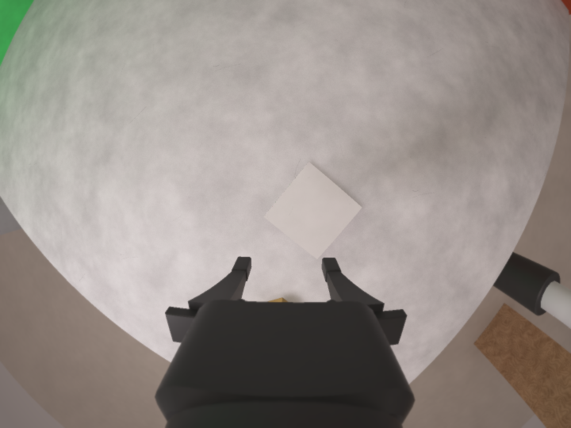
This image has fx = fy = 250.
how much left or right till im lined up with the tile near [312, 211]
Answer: It's 27 mm to the right.
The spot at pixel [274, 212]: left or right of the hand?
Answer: The answer is left.
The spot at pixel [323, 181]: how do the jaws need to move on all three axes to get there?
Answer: The fingertips need to go 38 mm to the right, 44 mm up and 107 mm forward.
